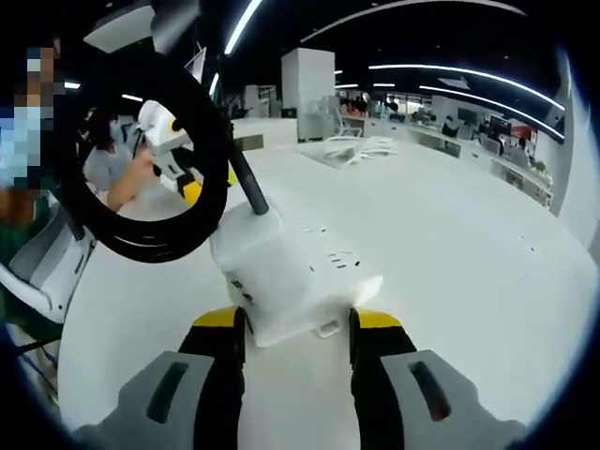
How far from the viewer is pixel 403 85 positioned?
348.3 cm

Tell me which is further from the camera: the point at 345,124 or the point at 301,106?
the point at 301,106

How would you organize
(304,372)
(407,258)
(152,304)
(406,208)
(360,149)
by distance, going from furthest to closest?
(360,149) > (406,208) > (407,258) > (152,304) > (304,372)

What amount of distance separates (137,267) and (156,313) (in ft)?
0.247

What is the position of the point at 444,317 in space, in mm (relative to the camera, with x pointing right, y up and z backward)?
(118, -74, -115)

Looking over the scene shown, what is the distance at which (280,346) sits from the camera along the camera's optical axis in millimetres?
111

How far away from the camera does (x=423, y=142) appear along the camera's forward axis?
2.229 metres

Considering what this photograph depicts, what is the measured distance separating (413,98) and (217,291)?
17.704 feet

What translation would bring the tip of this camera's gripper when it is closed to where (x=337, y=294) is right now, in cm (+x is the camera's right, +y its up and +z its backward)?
(1.2, 1.5, 1.8)

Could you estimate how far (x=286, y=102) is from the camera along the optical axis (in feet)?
13.490

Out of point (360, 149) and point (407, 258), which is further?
point (360, 149)

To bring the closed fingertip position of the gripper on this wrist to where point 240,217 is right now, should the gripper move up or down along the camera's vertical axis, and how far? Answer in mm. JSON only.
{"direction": "up", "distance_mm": 59}

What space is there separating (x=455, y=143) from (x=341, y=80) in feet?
12.786

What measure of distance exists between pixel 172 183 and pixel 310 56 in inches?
192.69

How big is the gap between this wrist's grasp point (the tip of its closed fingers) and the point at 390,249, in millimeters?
109

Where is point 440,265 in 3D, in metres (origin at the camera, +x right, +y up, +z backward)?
(0.146, -0.041, -0.163)

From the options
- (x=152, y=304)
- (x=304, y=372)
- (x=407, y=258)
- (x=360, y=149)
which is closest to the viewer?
(x=304, y=372)

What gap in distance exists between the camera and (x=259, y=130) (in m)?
1.886

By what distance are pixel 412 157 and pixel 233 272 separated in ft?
2.351

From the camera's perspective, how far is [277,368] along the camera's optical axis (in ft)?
0.318

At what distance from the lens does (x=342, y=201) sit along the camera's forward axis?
0.927 feet

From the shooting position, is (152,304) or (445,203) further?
(445,203)

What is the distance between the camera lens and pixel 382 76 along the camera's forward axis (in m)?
3.668

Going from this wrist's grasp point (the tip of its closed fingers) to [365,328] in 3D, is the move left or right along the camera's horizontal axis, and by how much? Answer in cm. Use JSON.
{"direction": "right", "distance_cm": 2.2}

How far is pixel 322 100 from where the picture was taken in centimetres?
372.3

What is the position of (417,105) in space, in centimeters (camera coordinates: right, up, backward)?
(289.2, 290.2, -348.9)

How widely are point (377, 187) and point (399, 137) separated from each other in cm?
249.9
